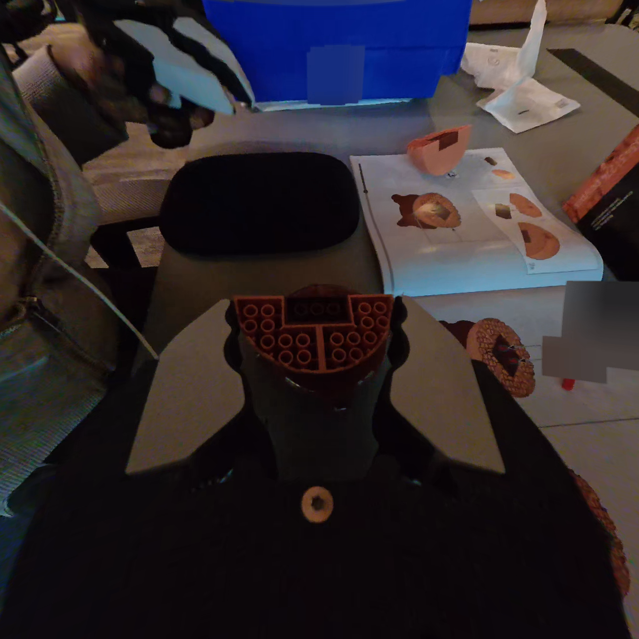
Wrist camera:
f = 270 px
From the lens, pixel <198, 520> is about 4.7 centimetres away.
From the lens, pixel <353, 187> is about 26.2 centimetres away.
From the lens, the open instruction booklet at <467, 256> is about 21.9 centimetres away.
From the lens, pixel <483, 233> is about 23.7 centimetres away.
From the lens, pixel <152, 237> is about 120.5 centimetres away.
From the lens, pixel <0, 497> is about 15.9 centimetres away.
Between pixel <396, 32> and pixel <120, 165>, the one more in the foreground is pixel <396, 32>.
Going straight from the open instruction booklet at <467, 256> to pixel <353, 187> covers 12.4 centimetres.
